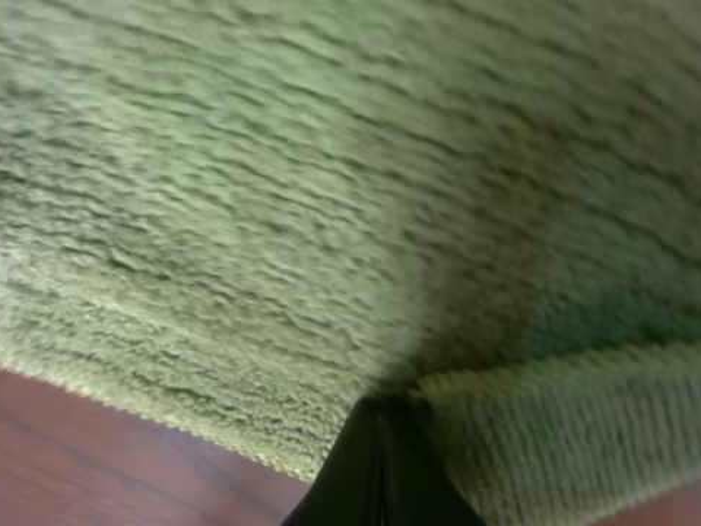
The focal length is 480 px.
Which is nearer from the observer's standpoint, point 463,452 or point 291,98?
point 291,98

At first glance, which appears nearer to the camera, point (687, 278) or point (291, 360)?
point (687, 278)

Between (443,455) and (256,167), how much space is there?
6.3 centimetres

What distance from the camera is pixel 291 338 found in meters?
0.087

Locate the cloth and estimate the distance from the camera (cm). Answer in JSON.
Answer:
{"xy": [279, 190], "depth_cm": 7.3}

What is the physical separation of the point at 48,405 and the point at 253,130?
0.309 ft

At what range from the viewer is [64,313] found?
0.322ft

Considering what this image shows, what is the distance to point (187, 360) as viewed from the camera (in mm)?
97

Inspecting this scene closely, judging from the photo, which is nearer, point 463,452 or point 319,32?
point 319,32

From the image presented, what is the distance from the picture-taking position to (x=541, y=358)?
80 mm

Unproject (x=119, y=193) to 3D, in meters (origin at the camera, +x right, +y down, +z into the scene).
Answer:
(-0.038, -0.012, 0.081)

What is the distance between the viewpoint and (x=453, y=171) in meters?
0.066

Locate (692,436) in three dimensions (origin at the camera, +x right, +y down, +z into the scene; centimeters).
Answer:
(5.8, 2.9, 7.6)

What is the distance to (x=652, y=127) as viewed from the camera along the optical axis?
0.058 meters

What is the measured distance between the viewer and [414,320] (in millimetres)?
81

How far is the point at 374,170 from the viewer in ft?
0.224

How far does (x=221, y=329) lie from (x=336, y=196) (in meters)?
0.036
